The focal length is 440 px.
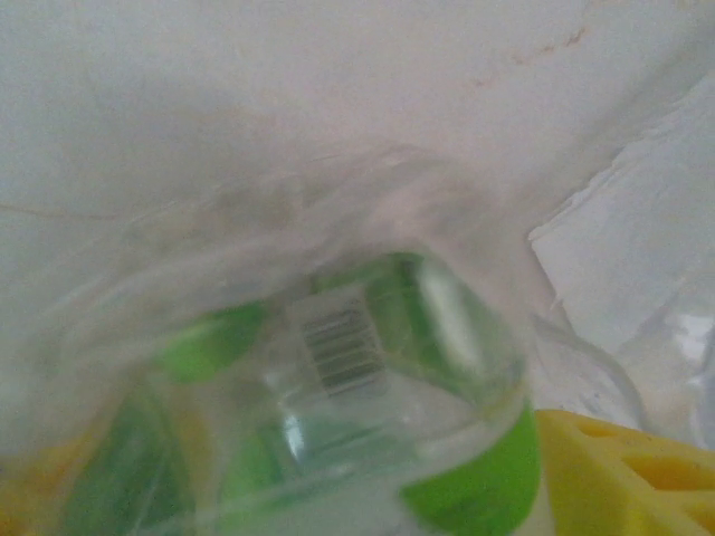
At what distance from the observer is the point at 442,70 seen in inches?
3.79

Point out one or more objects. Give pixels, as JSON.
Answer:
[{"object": "clear green-labelled bottle", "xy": [358, 370]}]

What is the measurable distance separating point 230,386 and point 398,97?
70 mm

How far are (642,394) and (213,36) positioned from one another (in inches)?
7.01

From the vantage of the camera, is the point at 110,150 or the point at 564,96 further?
the point at 564,96

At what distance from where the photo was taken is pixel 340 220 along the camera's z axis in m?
0.097

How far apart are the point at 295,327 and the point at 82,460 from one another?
4.4cm

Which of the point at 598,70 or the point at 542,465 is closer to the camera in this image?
the point at 542,465

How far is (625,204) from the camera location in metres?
0.130

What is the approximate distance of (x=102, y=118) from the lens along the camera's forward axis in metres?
0.074

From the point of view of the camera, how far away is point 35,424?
86mm

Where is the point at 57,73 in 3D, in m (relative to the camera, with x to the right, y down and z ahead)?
(-0.048, -0.031, 0.070)

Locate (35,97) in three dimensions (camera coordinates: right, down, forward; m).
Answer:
(-0.052, -0.027, 0.070)

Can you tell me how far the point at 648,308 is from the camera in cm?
14.8

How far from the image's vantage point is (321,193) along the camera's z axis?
0.094 metres

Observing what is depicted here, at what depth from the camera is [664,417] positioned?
16.9 centimetres

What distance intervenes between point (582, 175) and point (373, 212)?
0.063 meters
